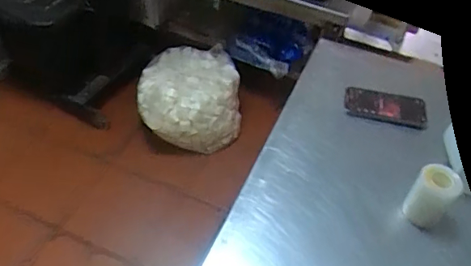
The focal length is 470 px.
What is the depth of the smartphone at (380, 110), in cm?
81.8
